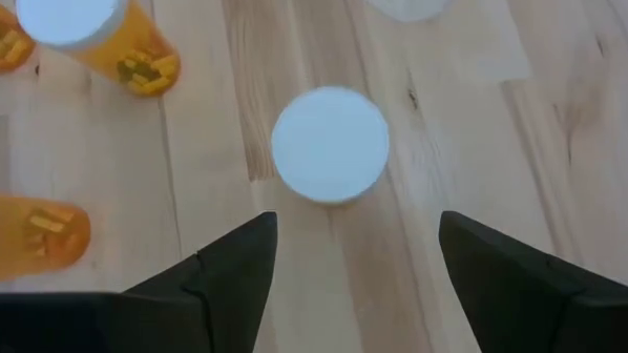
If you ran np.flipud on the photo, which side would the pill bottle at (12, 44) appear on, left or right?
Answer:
Left.
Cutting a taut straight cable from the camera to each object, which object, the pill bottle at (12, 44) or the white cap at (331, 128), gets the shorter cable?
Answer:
The white cap.
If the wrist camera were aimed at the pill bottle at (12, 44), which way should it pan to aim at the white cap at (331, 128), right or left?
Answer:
Right.
